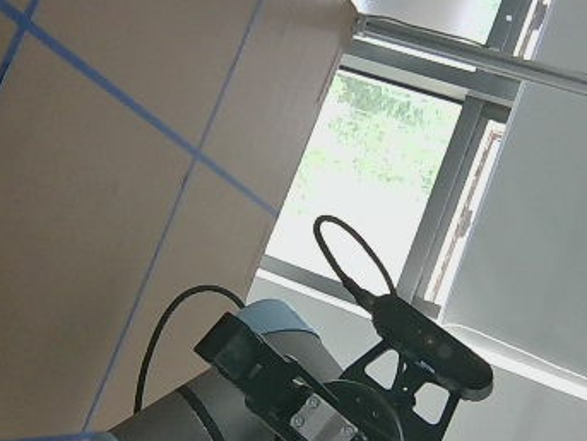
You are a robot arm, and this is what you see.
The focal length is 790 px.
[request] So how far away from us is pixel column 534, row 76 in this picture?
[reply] 138.6 cm.
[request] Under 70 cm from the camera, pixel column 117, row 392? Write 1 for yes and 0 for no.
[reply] 0
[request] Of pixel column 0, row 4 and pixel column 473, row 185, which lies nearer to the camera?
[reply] Pixel column 0, row 4.
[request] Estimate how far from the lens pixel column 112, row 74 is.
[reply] 84.5 cm.
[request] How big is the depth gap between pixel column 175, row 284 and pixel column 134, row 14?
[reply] 30.8 cm.
